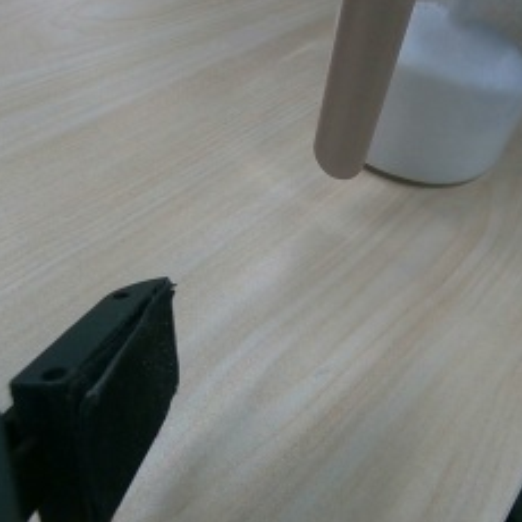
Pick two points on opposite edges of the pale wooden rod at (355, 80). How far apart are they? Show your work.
Real span ≈ 1.6 cm
Endpoints: (329, 73), (385, 90)
Span in the image = sqrt((385 - 329)^2 + (90 - 73)^2) = 59 px
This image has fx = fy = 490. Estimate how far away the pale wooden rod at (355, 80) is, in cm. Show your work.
Distance = focal length * real span / span in the image = 490 * 1.6 / 59 = 13.3 cm
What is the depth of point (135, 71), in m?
0.212
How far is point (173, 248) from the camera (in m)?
0.157
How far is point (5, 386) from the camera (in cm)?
12.2
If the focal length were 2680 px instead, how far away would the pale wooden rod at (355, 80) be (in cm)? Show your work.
Distance = focal length * real span / span in the image = 2680 * 1.6 / 59 = 72.7 cm
